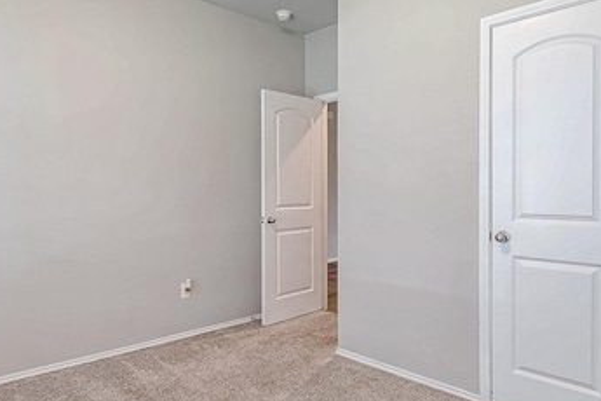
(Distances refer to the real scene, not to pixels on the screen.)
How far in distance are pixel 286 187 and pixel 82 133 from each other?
1.71 meters

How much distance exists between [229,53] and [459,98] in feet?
6.94

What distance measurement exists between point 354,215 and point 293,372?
110 centimetres

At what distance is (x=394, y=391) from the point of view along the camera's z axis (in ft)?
8.67

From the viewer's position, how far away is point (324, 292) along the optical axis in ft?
14.6

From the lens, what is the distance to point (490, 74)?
2445mm

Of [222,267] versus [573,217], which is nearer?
[573,217]

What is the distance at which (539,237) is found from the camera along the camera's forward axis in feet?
7.56

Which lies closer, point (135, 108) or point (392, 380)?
point (392, 380)

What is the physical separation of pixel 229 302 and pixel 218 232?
62cm

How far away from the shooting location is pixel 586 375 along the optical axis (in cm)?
215

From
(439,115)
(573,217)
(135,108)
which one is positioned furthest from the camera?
(135,108)

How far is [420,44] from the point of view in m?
2.73

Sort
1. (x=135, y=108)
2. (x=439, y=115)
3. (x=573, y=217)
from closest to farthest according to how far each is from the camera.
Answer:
(x=573, y=217), (x=439, y=115), (x=135, y=108)

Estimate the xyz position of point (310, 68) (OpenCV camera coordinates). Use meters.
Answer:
(0.09, -1.29, 4.46)

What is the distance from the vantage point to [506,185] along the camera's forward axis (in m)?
2.40

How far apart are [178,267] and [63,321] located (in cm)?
90

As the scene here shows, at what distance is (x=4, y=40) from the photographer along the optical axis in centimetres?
270

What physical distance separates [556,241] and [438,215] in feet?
2.05

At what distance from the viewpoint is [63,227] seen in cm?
296

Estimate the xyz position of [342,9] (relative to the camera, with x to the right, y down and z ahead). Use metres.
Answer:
(0.28, -1.32, 3.15)

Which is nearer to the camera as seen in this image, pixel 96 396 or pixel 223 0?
pixel 96 396

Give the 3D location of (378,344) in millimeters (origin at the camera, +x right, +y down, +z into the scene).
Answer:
(510, 946, 2984)
